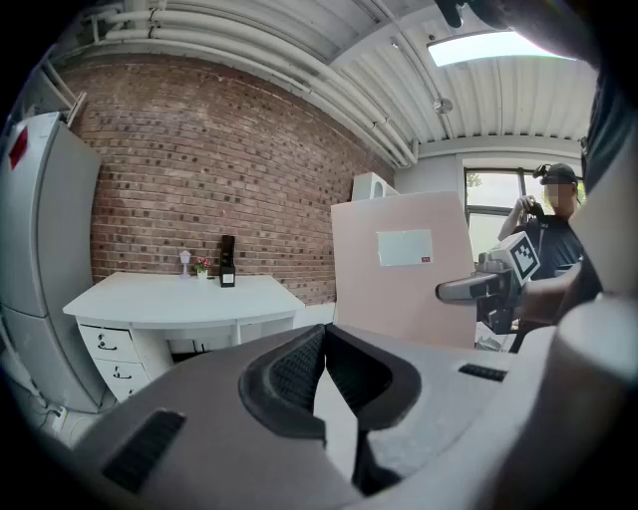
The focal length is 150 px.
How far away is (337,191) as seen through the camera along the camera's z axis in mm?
1592

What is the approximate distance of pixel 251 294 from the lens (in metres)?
0.826

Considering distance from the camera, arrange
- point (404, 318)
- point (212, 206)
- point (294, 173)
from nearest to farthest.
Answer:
point (404, 318) < point (212, 206) < point (294, 173)

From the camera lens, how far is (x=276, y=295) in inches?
34.28

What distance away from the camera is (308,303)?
5.205ft

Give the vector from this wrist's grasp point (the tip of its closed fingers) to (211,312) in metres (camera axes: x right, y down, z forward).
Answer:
(-0.500, 0.212, 0.458)

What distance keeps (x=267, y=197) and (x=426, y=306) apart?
1.246 m

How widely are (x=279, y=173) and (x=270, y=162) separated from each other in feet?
0.387

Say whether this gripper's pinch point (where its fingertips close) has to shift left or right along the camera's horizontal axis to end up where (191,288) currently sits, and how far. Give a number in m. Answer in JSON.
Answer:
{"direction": "left", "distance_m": 0.762}

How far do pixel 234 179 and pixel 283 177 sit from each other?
1.340 feet

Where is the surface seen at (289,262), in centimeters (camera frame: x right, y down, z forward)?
(-29.0, 8.2, 137.3)

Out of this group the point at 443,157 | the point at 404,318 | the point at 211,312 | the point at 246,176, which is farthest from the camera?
the point at 443,157

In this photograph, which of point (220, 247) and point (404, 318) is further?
point (220, 247)

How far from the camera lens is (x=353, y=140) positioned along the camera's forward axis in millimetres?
1622

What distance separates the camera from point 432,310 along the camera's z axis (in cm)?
18.7

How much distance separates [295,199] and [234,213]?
0.539 meters

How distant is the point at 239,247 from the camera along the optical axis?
3.540ft

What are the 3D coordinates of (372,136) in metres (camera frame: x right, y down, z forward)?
(0.677, -1.541, 1.634)

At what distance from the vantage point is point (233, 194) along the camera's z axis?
0.983 meters

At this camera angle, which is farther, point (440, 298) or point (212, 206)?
point (212, 206)

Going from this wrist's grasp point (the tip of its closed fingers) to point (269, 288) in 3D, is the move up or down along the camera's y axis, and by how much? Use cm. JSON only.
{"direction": "down", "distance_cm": 18.0}

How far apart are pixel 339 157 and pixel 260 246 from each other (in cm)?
129.5

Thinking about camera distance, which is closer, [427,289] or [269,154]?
[427,289]

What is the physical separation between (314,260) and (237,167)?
3.558 feet

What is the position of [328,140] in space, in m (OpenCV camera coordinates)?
(0.082, -1.219, 1.401)

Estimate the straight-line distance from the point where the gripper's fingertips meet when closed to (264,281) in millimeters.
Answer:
1074

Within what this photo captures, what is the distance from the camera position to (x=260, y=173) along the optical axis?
107.3cm
